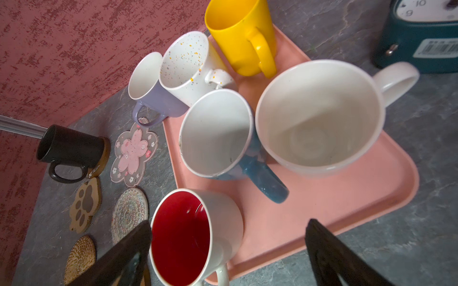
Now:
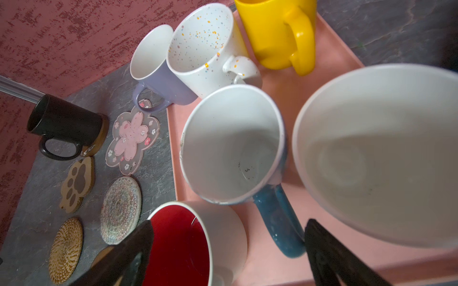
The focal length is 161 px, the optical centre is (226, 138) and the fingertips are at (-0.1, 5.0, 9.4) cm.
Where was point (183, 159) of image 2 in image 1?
[183, 154]
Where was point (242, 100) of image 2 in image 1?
[222, 102]
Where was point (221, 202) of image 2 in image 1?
[216, 174]
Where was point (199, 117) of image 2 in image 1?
[190, 120]
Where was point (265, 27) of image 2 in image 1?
[234, 45]
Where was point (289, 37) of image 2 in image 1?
[253, 50]
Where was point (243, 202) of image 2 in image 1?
[235, 177]
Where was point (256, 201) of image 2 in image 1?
[244, 170]
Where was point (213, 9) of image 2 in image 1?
[192, 36]
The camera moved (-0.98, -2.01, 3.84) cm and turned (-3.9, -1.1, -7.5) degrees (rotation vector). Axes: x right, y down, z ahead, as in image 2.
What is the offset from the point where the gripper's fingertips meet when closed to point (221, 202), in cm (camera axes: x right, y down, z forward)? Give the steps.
Same point in image 1: (216, 174)
Lens distortion: small
Corrected for the turn = (216, 174) rotated by (3.9, 1.1, 7.5) degrees = (215, 161)
Shift in y = 161 - 202 = -41 px
Pixels from centre = 161 - 138 = 23 px
Depth = (focal length * move down - pixels from centre * move ahead) / shift = (161 * (-2.01) - 23 * 3.84) / (-41) = (-323.61 - 88.32) / (-41) = -411.93 / (-41) = 10.0 cm
Right of the camera: about -0.3 cm
Down from the camera: about 3.7 cm
From the fingertips = (right, down, depth) - fingertips = (-0.3, 3.7, 10.0) - (-0.1, 5.0, 9.4) = (-0.2, -1.3, 0.6) cm
Is that point where the fingertips would close? maybe
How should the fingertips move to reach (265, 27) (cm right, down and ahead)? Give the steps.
Same point in image 1: (234, 45)
Lens distortion: small, but non-square pixels can throw off triangulation
Depth: about 16.5 cm
Right of the camera: about 4.0 cm
Down from the camera: about -10.7 cm
From the fingertips = (right, down, depth) - fingertips = (4.0, -10.7, 16.5) - (-0.1, 5.0, 9.4) = (4.1, -15.7, 7.1) cm
Is that point where the fingertips would close? no
